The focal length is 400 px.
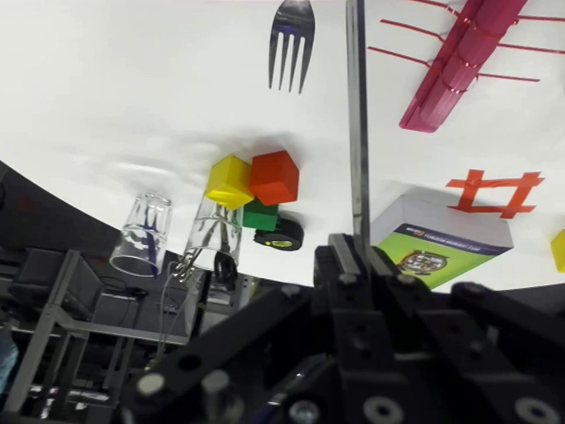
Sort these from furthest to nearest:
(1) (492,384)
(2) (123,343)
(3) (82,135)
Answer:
(2) (123,343)
(3) (82,135)
(1) (492,384)

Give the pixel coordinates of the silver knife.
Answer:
(358,118)

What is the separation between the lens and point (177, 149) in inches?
21.46

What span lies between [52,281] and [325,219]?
101.04 inches

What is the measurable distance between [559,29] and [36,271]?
3039 millimetres

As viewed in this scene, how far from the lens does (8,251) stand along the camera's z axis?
3.02m

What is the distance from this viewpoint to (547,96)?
1.354 feet

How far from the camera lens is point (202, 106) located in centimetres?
47.0

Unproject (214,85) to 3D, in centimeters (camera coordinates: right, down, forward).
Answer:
(-7.5, -13.9, 44.1)

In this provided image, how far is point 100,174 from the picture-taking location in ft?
2.02

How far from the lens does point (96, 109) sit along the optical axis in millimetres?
493

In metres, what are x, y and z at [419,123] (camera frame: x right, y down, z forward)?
(0.152, -0.098, 0.452)

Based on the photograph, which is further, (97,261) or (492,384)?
(97,261)

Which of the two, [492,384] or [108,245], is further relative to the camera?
[108,245]

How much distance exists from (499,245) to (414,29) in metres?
0.37

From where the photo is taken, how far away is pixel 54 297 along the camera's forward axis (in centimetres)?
254.8

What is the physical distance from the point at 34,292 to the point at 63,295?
263 millimetres

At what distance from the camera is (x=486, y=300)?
11.8 cm

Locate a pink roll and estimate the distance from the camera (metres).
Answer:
(459, 64), 0.361 metres
